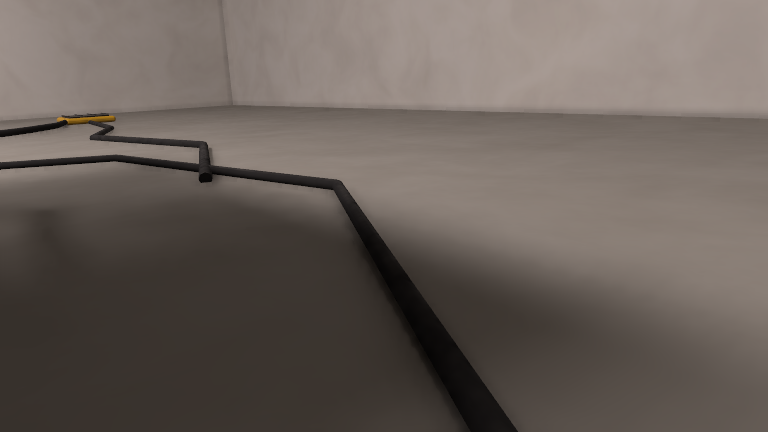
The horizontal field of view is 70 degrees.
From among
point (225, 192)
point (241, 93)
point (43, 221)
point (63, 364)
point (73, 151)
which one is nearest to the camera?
point (63, 364)

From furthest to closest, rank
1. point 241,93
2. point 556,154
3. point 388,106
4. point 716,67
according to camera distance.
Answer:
point 241,93 > point 388,106 > point 716,67 > point 556,154

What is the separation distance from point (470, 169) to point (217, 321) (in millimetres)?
831

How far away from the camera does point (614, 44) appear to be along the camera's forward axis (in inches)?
95.54

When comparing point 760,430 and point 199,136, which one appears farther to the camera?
point 199,136

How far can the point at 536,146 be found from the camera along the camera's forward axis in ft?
5.094

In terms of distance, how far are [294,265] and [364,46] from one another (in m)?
3.448

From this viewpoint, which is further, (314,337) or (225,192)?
(225,192)

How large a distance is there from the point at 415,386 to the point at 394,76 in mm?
3440

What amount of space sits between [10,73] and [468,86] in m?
3.934

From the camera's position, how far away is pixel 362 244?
2.314 feet

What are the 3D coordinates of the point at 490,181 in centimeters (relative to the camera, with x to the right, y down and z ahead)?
(20.9, -6.8, 107.9)

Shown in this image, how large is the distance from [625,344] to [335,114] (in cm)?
312.9

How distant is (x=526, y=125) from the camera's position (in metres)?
2.174

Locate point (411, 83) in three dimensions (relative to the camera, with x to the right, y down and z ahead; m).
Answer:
(0.177, -0.852, 3.533)

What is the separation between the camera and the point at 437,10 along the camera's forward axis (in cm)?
323.5

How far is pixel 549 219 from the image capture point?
0.784 meters

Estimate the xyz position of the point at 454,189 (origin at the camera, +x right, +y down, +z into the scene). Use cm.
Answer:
(13.1, -4.9, 101.9)

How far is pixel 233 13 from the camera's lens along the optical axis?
542.0cm

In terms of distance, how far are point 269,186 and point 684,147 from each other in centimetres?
105.0

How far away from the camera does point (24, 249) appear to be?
75.2 centimetres

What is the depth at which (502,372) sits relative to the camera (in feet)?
1.276

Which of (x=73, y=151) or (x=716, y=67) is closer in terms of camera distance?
(x=73, y=151)
